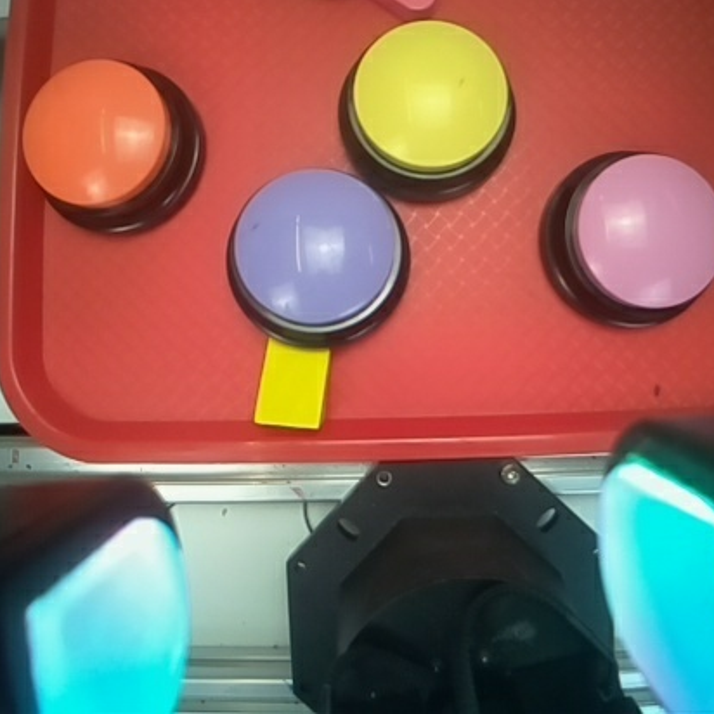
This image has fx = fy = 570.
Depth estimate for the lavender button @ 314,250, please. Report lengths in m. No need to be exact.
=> 0.25 m from the camera.
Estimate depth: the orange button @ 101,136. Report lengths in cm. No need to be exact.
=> Estimated at 25 cm.
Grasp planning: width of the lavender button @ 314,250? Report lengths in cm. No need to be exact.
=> Somewhere near 8 cm.
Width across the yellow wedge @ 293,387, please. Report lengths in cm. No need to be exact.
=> Around 3 cm across.
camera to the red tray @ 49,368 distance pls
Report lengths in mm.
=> Close to 280 mm.
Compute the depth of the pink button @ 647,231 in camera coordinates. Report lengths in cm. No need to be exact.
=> Depth: 26 cm.
